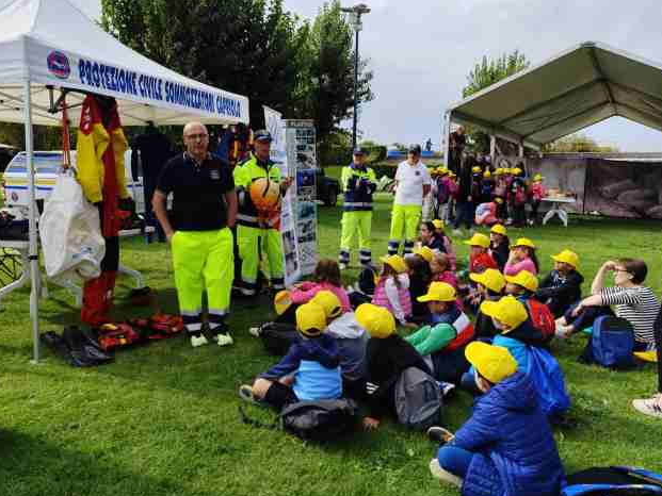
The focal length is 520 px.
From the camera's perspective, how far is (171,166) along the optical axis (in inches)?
192

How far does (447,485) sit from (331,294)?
1.45m

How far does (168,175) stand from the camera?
4.89 metres

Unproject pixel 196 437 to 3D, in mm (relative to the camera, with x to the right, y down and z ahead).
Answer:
(-892, 1264, 3450)

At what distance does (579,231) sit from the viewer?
1571cm

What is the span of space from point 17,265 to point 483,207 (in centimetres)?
1048

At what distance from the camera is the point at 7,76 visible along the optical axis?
432cm

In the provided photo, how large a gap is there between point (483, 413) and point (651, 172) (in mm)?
21032

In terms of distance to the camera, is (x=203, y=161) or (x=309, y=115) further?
(x=309, y=115)

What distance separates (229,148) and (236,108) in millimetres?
852

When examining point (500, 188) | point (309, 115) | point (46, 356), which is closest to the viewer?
point (46, 356)

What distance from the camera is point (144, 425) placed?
360cm

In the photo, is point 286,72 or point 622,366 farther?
point 286,72

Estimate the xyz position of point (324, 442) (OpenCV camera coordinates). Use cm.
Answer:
(-4, 129, 343)

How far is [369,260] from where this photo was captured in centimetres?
898

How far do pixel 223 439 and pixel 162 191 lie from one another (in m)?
2.48

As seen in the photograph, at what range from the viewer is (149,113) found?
7939mm

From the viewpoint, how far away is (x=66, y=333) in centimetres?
490

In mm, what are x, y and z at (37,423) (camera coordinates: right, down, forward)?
(-2003, 1198, 3555)

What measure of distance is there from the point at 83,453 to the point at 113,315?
3.16 m

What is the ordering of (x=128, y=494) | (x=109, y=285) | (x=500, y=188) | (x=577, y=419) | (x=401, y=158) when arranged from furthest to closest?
(x=401, y=158) → (x=500, y=188) → (x=109, y=285) → (x=577, y=419) → (x=128, y=494)

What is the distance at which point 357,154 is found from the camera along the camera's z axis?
28.2 feet
